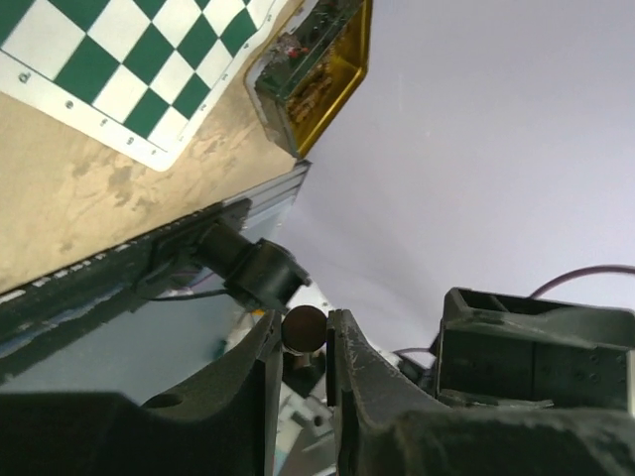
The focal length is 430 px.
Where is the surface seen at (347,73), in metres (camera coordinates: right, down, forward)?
(0.045, -0.240, 0.625)

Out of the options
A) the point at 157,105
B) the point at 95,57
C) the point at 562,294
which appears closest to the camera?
the point at 95,57

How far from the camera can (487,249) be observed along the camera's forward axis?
0.702 meters

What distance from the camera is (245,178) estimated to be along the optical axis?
61.8 cm

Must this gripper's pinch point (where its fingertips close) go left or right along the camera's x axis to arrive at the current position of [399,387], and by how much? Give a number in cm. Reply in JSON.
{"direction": "right", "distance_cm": 1.7}

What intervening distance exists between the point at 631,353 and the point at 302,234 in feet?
2.218

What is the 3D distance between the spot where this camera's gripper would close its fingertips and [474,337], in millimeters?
128

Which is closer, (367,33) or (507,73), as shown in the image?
(367,33)

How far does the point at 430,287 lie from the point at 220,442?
2.461 ft

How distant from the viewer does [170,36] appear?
333mm

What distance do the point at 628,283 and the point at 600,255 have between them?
5.7cm

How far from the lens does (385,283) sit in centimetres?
81.3

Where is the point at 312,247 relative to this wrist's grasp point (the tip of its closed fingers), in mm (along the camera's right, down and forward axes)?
(-8, -7, 722)

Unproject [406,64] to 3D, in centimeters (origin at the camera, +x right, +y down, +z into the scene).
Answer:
(14.2, -27.7, 67.8)

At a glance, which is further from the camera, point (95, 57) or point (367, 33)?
point (367, 33)

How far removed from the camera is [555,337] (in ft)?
0.659

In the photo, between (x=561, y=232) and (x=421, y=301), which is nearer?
(x=561, y=232)

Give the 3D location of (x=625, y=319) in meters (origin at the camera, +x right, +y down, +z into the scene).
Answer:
(0.166, 0.044, 0.221)

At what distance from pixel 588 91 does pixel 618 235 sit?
213 mm

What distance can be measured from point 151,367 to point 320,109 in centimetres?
49.9

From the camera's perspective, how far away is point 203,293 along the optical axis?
0.660 meters

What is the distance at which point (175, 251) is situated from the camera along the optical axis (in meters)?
0.525

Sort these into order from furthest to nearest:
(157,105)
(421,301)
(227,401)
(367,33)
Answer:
(421,301), (367,33), (157,105), (227,401)

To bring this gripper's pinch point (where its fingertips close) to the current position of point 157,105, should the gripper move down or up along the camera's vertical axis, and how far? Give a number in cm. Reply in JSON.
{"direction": "up", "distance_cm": 13.9}

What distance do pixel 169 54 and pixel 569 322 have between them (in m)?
0.338

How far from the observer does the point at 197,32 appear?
1.171 feet

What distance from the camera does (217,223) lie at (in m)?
0.581
